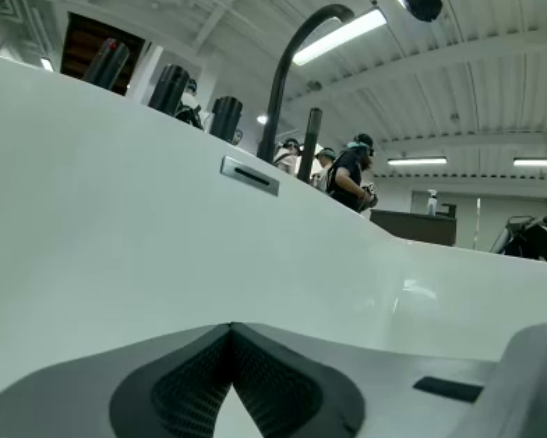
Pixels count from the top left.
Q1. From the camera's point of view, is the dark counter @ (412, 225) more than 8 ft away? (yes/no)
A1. no

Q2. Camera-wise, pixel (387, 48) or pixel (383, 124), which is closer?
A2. pixel (387, 48)

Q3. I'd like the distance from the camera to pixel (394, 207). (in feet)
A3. 15.3 ft

